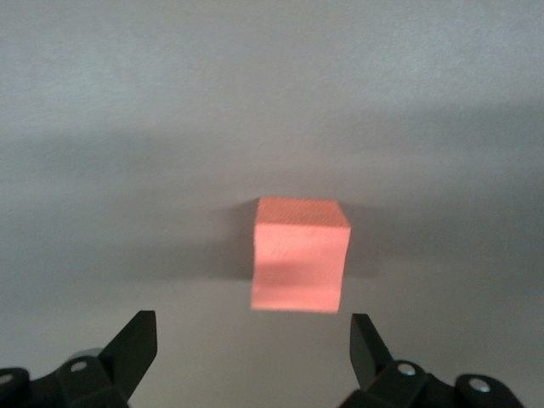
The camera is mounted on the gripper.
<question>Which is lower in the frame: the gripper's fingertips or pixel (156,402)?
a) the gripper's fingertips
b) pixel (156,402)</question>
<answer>b</answer>
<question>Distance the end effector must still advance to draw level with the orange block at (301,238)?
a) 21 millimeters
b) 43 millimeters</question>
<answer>b</answer>
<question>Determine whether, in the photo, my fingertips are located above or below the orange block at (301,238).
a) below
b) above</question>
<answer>a</answer>
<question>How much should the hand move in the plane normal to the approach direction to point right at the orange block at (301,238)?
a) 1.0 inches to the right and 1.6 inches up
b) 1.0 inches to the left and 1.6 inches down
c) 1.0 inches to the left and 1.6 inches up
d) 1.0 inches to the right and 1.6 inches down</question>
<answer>a</answer>
